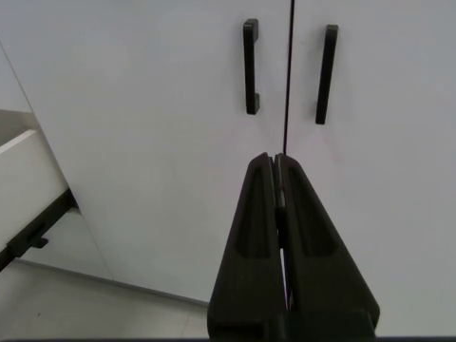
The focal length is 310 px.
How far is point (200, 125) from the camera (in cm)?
40.9
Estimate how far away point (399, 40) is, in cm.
29.3
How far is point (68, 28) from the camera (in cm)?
37.1
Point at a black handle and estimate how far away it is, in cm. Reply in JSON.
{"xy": [332, 28], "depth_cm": 28.4}
